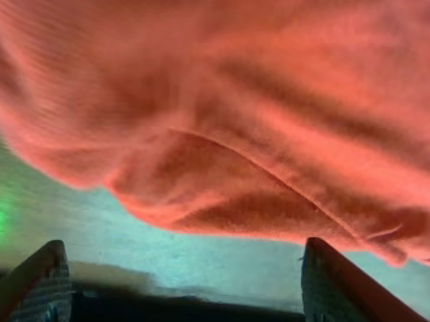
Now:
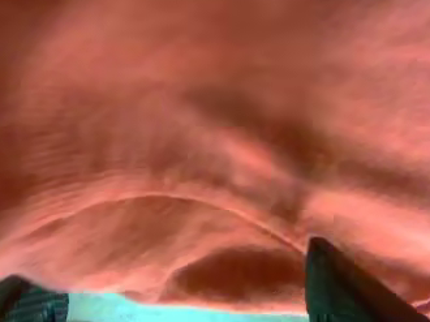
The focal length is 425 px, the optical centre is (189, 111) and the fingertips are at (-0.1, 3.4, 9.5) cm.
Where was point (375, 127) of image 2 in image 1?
[348, 91]
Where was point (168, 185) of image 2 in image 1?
[205, 130]
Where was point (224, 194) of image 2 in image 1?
[244, 143]
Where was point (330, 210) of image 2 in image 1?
[318, 151]
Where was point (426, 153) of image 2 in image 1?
[385, 109]
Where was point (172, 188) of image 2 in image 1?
[208, 132]
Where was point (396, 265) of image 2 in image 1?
[369, 202]
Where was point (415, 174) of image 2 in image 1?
[378, 125]
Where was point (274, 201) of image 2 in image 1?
[279, 150]
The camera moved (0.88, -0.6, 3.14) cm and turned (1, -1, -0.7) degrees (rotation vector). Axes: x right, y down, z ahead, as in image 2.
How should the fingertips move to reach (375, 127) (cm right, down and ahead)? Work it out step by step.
Same point in image 1: (348, 91)
Lens distortion: small
Corrected for the turn = (348, 91) rotated by (-1, 1, 0.7) degrees = (357, 100)
Parallax in y = 100 - 127 = -27 px
Pixels from centre = 100 - 111 = -11 px
Depth = (focal length * move down - pixels from centre * move ahead) / parallax = (425 * (-0.6) - (-11) * 3.14) / (-27) = (-255 - (-34.54)) / (-27) = -220.46 / (-27) = 8.2 cm
Right of the camera = (x - centre x) * depth / focal length = (375 - 189) * 8.2 / 425 = 3.6 cm
Down from the camera = (y - centre y) * depth / focal length = (127 - 111) * 8.2 / 425 = 0.3 cm
From the fingertips = (right, down, depth) - fingertips = (3.6, 0.3, 8.2) - (-0.1, 3.4, 9.5) = (3.7, -3.1, -1.3) cm
Between the fingers? no
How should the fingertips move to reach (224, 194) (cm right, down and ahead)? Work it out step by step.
Same point in image 1: (244, 143)
Lens distortion: small
Corrected for the turn = (244, 143) rotated by (-1, 1, 0.7) degrees = (251, 151)
Parallax in y = 151 - 194 = -43 px
Pixels from centre = 151 - 111 = 40 px
Depth = (focal length * move down - pixels from centre * move ahead) / parallax = (425 * (-0.6) - 40 * 3.14) / (-43) = (-255 - 125.6) / (-43) = -380.6 / (-43) = 8.9 cm
Right of the camera = (x - centre x) * depth / focal length = (224 - 189) * 8.9 / 425 = 0.7 cm
Down from the camera = (y - centre y) * depth / focal length = (194 - 111) * 8.9 / 425 = 1.7 cm
From the fingertips = (right, down, depth) - fingertips = (0.7, 1.7, 8.9) - (-0.1, 3.4, 9.5) = (0.8, -1.7, -0.6) cm
Between the fingers? maybe
